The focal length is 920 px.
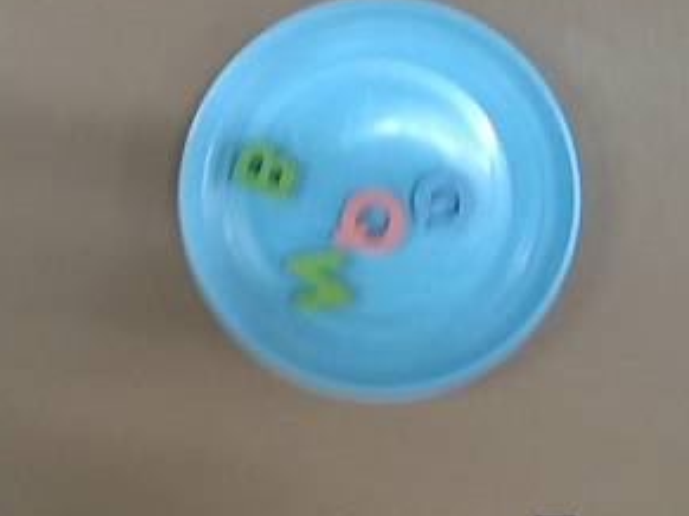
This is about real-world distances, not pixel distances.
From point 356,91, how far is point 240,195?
0.264ft

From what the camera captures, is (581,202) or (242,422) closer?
(581,202)

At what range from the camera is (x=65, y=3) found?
1.567ft

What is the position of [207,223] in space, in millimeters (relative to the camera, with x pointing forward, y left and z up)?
(470, 71, 18)

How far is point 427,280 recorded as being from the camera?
1.559 ft

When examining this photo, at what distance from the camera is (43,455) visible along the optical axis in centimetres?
51.8

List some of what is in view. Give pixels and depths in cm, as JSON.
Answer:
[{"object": "blue plate", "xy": [484, 315], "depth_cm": 46.5}]

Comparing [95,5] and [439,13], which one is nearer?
[439,13]

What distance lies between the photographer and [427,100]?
1.518 ft

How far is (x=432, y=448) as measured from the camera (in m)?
0.496

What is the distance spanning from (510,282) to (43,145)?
0.258 m

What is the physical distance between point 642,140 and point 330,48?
0.164 m

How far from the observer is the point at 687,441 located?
18.98 inches

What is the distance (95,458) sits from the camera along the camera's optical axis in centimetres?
51.5

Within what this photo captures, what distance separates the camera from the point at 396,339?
47.5 centimetres

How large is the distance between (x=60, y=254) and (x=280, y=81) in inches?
6.11

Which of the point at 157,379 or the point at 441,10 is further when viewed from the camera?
the point at 157,379

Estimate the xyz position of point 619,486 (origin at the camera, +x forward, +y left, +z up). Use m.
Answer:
(0.489, -0.143, -0.119)
